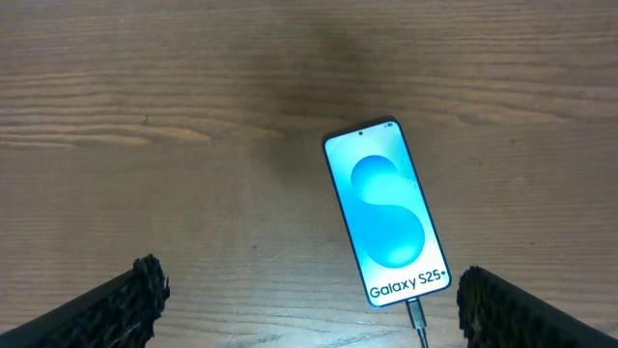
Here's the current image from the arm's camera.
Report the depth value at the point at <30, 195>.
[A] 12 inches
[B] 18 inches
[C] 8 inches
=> [A] 12 inches
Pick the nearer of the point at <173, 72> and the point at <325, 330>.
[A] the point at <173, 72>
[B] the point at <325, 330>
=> [B] the point at <325, 330>
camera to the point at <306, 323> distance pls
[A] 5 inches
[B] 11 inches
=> [B] 11 inches
